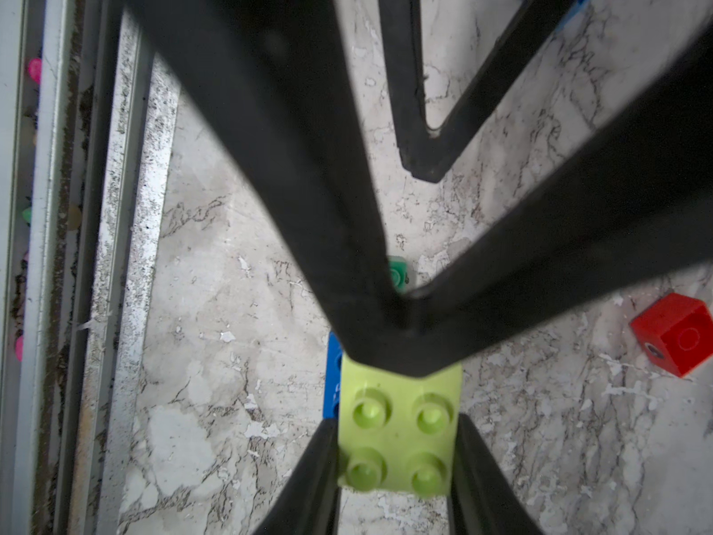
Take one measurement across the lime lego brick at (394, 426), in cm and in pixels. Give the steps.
Physical size ≈ 3.3 cm
Opposite edges: (338, 422), (456, 431)
Size in pixels = √((456 - 338)² + (431 - 422)²) = 118 px
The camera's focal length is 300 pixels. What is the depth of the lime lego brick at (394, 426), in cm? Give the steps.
Depth = focal length · physical size / size in pixels = 300 · 3.3 / 118 = 8.4 cm
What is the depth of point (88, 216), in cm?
18.0
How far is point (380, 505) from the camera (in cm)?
20.3
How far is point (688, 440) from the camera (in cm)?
20.9
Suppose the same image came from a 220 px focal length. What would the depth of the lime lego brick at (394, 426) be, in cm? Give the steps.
Depth = focal length · physical size / size in pixels = 220 · 3.3 / 118 = 6.2 cm
